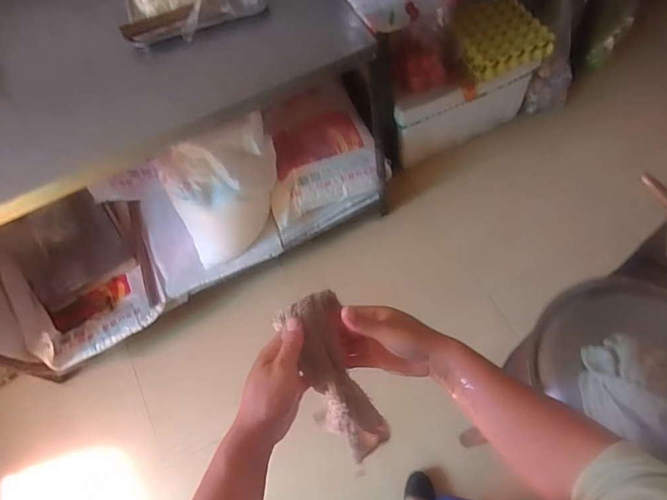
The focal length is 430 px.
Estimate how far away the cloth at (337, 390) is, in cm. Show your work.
Edge pixels: (294, 303), (360, 471)
Actual size: about 23.2 cm
Size in the image = sqrt((360 - 294)^2 + (471 - 303)^2) = 180 px
Distance = focal length * actual size / size in the image = 430 * 23.2 / 180 = 55.4 cm
